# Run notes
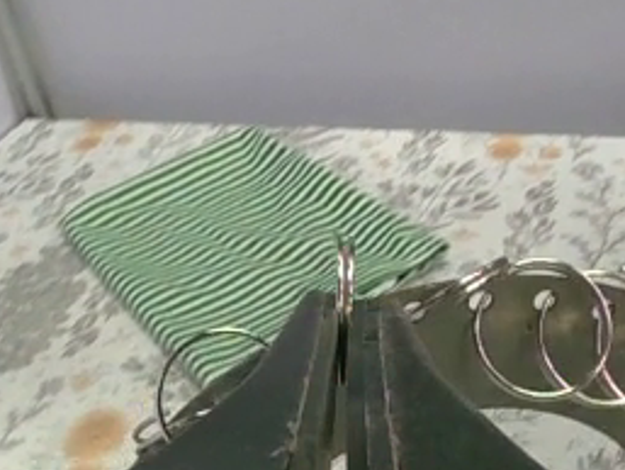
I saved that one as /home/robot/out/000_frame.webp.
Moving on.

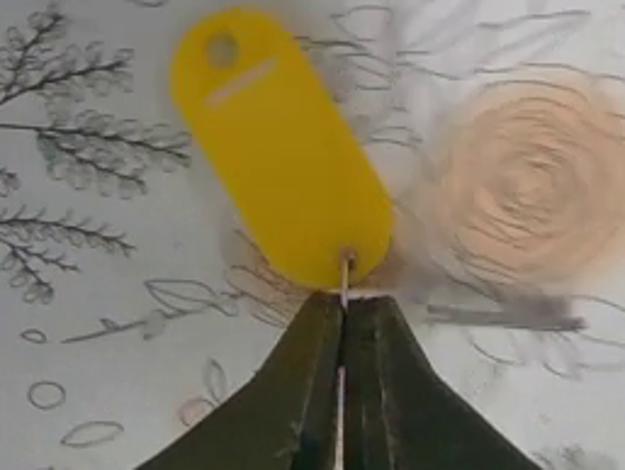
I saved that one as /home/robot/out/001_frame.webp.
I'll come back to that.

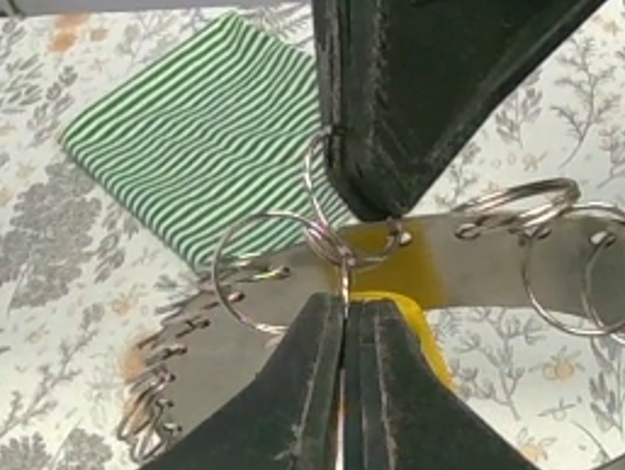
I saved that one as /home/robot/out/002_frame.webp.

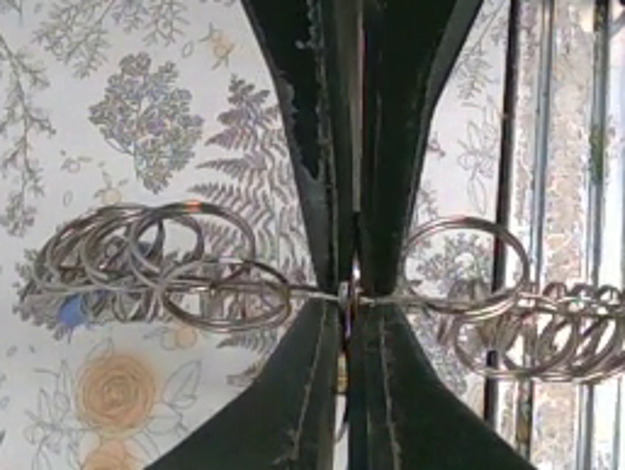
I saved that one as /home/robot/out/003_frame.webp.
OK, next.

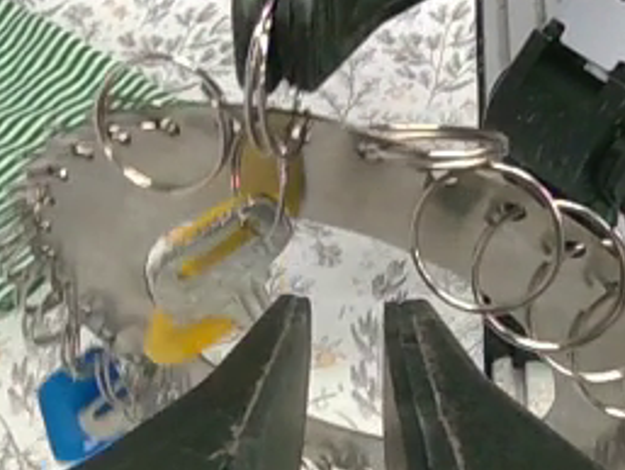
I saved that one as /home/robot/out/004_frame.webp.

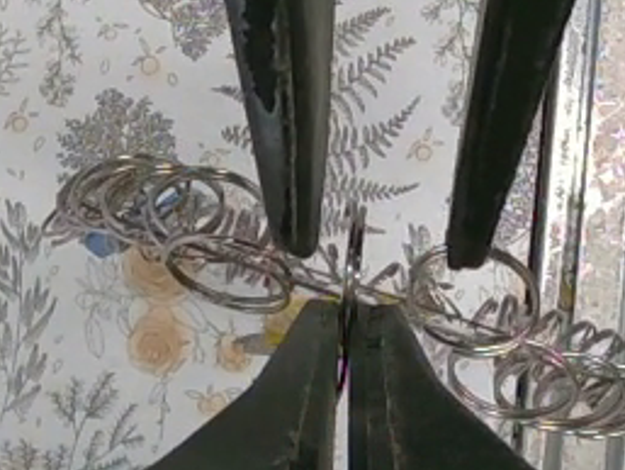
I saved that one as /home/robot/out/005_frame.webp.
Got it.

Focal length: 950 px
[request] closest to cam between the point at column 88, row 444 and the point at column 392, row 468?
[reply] The point at column 392, row 468.
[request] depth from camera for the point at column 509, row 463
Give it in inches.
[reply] Around 3.2 inches.
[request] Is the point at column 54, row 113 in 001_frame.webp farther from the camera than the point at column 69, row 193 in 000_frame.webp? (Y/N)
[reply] N.
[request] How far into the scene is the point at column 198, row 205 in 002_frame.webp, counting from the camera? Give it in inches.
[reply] Around 28.0 inches.
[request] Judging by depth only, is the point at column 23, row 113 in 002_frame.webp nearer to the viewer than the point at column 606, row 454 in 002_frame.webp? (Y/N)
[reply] N.
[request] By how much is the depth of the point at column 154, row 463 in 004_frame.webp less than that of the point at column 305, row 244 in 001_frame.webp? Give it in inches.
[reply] 3.2 inches.
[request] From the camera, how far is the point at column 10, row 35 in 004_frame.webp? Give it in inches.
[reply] Around 29.0 inches.
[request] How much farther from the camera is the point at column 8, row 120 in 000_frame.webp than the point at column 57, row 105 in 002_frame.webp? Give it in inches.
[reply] 6.7 inches.
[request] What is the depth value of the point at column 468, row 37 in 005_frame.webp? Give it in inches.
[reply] Around 18.3 inches.
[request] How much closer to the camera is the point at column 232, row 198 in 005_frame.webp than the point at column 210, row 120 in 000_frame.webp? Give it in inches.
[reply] 19.9 inches.
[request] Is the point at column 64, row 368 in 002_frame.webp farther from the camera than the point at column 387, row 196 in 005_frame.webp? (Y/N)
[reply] Y.
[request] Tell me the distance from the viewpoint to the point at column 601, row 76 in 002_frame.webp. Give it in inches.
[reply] Around 27.7 inches.
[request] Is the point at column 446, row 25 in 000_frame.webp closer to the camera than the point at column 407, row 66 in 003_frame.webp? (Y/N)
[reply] N.
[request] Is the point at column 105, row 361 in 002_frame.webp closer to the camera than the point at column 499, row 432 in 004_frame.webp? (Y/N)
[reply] N.
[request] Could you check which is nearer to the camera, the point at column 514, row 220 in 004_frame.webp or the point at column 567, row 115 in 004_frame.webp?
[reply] The point at column 514, row 220 in 004_frame.webp.
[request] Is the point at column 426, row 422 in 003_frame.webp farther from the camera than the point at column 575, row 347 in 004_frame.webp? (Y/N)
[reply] N.
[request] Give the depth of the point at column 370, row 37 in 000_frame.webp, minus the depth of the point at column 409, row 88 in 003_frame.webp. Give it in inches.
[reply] 28.7 inches.
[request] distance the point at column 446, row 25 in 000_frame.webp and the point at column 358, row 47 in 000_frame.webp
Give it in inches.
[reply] Around 3.5 inches.
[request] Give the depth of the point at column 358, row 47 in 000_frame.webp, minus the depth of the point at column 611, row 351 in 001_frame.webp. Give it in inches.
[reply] 26.9 inches.
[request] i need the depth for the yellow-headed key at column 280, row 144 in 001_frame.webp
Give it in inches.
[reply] Around 6.2 inches.
